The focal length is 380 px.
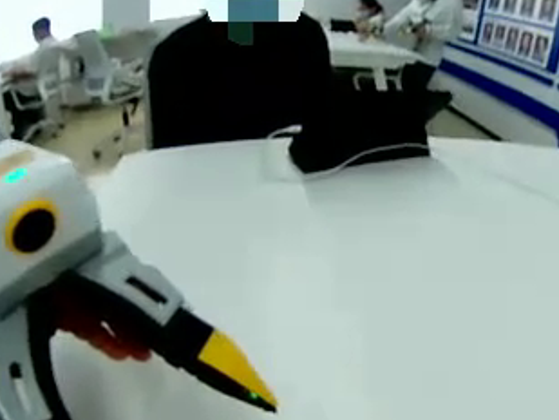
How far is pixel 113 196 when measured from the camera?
1.633 feet

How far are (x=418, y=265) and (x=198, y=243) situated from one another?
227mm

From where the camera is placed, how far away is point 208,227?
0.420 meters

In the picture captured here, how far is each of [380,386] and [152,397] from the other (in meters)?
0.164

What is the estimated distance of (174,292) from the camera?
19.4 centimetres

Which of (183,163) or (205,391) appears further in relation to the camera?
(183,163)

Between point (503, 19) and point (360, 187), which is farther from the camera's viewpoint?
point (503, 19)

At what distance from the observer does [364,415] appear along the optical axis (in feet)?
0.718

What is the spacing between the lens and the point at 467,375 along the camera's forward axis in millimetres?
237

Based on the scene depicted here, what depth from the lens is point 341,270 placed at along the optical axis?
1.146 feet

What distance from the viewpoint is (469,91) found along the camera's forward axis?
3.330 meters

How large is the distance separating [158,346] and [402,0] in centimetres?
476.7

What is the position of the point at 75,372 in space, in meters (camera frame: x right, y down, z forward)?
(-0.171, 0.117, 0.254)

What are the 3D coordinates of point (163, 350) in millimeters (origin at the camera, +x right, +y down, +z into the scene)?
(-62, 68, 179)

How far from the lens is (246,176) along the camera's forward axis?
527 mm

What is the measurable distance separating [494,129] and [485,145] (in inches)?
111.81

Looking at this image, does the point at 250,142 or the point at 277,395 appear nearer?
the point at 277,395

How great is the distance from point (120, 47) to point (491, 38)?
12.749 ft

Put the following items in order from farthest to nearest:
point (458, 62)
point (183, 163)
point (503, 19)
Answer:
point (458, 62)
point (503, 19)
point (183, 163)

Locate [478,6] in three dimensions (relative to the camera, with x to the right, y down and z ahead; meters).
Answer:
(1.769, -2.096, 2.984)

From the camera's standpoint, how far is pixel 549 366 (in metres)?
0.231

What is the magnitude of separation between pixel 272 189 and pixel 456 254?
243 mm

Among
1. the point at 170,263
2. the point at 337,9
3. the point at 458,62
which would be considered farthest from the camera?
the point at 337,9
